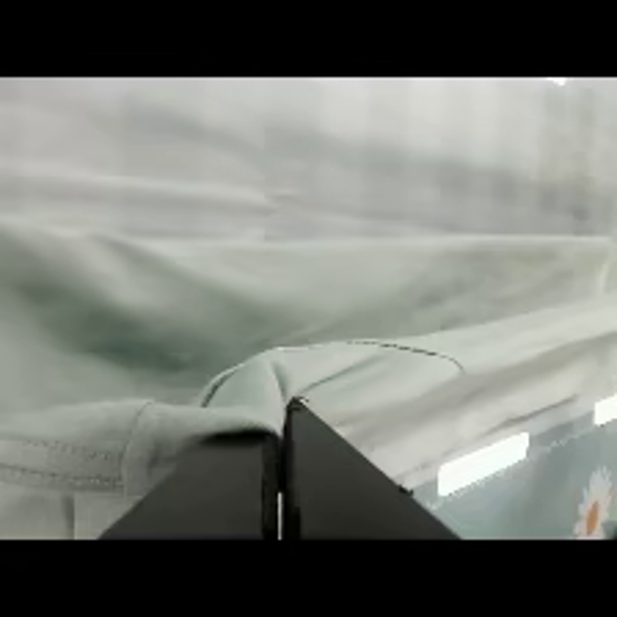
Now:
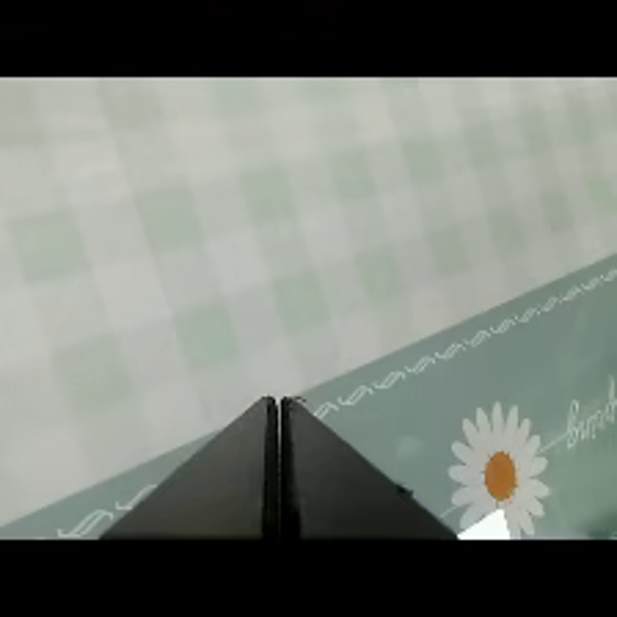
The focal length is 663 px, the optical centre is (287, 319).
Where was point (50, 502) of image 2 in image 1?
out of view
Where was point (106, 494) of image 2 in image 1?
out of view
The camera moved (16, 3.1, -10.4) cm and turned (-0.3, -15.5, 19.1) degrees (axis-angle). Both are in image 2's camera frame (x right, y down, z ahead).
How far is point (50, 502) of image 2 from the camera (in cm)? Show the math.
Same point in image 1: out of view, so can't triangulate
Depth ≈ 37.1 cm
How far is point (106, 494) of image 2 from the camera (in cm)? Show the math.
Same point in image 1: out of view, so can't triangulate
Depth ≈ 38.8 cm
